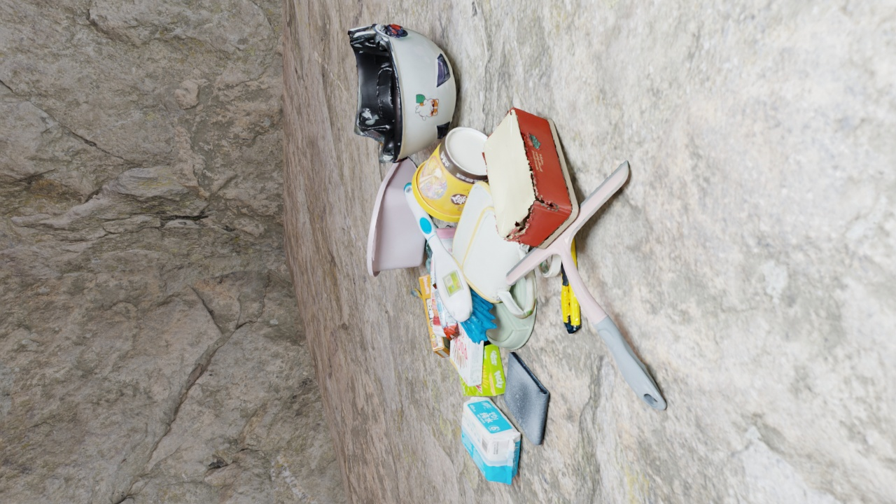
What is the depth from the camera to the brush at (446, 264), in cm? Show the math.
Opposite edges: (404, 187), (496, 326)
Physical size parallel to the image plane ≈ 27.3 cm
Apparent size = √((496 - 404)² + (326 - 187)²) = 167 px
Focal length ≈ 640 px
Distance from the camera = focal length · physical size / apparent size = 640 · 27.3 / 167 = 104.6 cm
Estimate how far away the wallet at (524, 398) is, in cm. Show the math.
Opposite edges: (510, 352), (541, 444)
Physical size parallel to the image plane ≈ 15.0 cm
Apparent size = √((541 - 510)² + (444 - 352)²) = 97 px
Distance from the camera = focal length · physical size / apparent size = 640 · 15.0 / 97 = 99.0 cm
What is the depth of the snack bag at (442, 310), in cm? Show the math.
Opposite edges: (432, 283), (453, 338)
Physical size parallel to the image plane ≈ 10.1 cm
Apparent size = √((453 - 432)² + (338 - 283)²) = 59 px
Distance from the camera = focal length · physical size / apparent size = 640 · 10.1 / 59 = 109.6 cm
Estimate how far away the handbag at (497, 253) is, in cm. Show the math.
Opposite edges: (466, 201), (531, 313)
Physical size parallel to the image plane ≈ 18.5 cm
Apparent size = √((531 - 466)² + (313 - 201)²) = 129 px
Distance from the camera = focal length · physical size / apparent size = 640 · 18.5 / 129 = 91.8 cm
